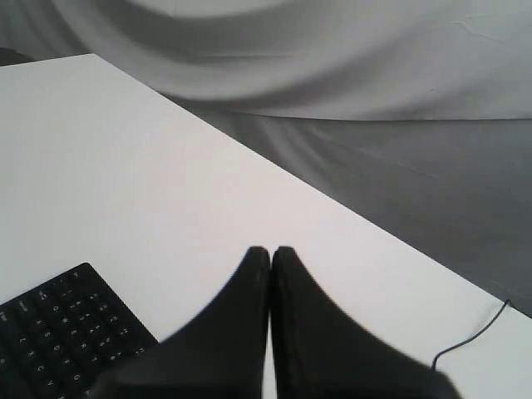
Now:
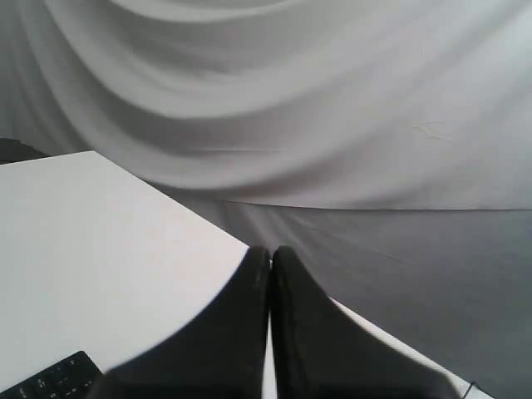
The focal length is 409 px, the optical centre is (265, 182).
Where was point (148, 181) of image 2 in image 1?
[155, 92]
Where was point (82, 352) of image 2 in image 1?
[87, 263]
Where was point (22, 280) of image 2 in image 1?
[20, 189]
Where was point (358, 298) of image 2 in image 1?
[376, 214]
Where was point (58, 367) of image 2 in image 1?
[61, 280]
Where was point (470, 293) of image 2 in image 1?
[496, 209]
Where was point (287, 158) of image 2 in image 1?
[305, 63]
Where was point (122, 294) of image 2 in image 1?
[129, 205]
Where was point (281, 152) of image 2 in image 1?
[299, 57]
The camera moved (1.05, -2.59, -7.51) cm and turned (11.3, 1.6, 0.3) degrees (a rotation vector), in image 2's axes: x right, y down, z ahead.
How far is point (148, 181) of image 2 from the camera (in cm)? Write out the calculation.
In image 1: (155, 92)
Lens distortion: small
Corrected for the turn = (155, 92) rotated by (-11.3, -1.6, -0.3) degrees = (145, 174)
Parallax in y = 174 - 181 = -7 px, too small to triangulate
Depth ≈ 168.6 cm
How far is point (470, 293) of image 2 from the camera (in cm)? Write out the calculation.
In image 1: (496, 209)
Lens distortion: small
Corrected for the turn = (496, 209) rotated by (-11.3, -1.6, -0.3) degrees = (489, 290)
Parallax in x = 489 - 470 = 19 px
Pixels from centre = 489 - 265 = 224 px
Depth = (focal length × move right - pixels from centre × move ahead) / parallax = (409 × 1.05 - 224 × (-7.51)) / 19 = (429.45 - (-1682.24)) / 19 = 2111.69 / 19 = 111.1 cm
